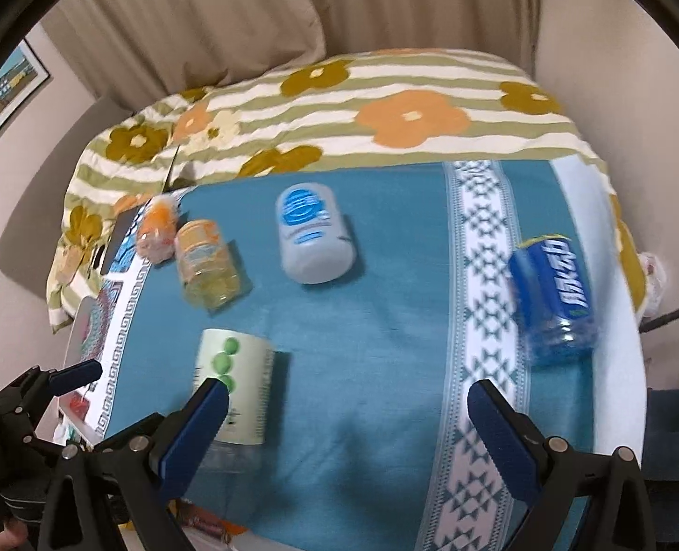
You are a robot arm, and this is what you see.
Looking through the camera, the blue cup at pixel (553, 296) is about 0.153 meters away.
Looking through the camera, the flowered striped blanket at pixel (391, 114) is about 0.663 meters away.
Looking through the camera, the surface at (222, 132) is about 0.870 meters away.
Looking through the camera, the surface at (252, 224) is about 0.330 meters away.
